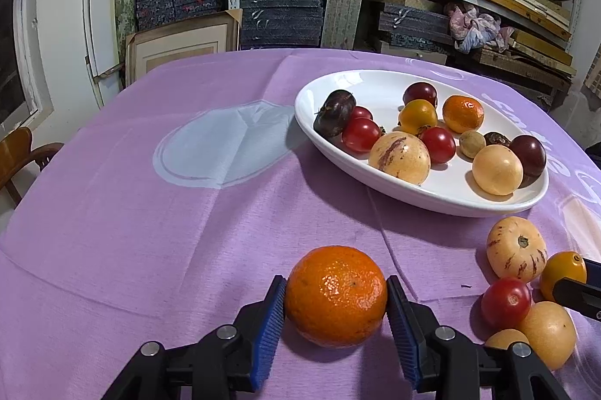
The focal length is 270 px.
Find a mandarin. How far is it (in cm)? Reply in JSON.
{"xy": [336, 287], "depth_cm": 10.1}
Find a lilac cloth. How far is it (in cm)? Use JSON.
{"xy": [163, 221], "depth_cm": 16.5}
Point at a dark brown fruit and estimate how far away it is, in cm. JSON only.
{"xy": [527, 146], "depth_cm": 19.0}
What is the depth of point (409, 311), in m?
0.091
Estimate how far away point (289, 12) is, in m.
0.970
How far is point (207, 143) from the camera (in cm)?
23.6
